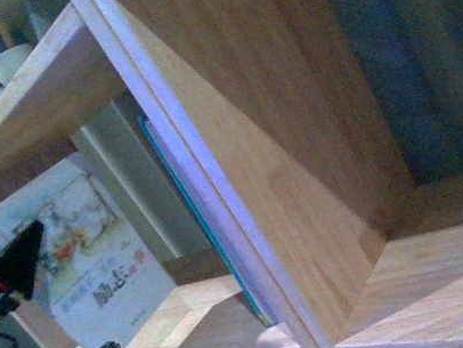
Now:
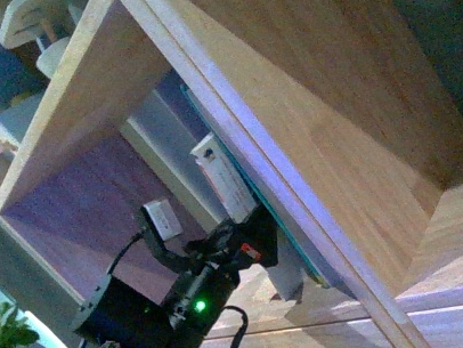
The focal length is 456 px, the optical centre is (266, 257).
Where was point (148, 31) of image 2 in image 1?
[114, 61]
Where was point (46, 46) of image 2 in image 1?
[0, 49]
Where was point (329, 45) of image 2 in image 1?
[291, 93]
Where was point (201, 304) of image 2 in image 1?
moved
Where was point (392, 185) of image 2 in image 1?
[340, 233]
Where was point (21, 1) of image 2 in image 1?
out of view
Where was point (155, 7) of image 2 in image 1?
[124, 40]
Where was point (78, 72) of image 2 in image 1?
[33, 86]
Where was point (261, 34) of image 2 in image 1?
[227, 77]
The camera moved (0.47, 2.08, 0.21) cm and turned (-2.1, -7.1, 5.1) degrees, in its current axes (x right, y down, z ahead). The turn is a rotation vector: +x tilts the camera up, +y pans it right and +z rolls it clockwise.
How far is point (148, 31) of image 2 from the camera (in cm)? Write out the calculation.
In image 1: (114, 61)
Lens distortion: small
Corrected for the turn = (114, 61) rotated by (2.1, 7.1, -5.1) degrees = (156, 60)
Parallax in y = 60 - 31 = 29 px
Pixels from centre = 60 - 257 = -197 px
Depth = (focal length * move down - pixels from centre * move ahead) / parallax = (456 * 2.08 - (-197) * 0.21) / 29 = (948.48 - (-41.37)) / 29 = 989.85 / 29 = 34.1 cm
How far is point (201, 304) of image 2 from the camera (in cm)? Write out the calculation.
In image 1: it moved, so can't triangulate
Estimated depth ≈ 44.9 cm
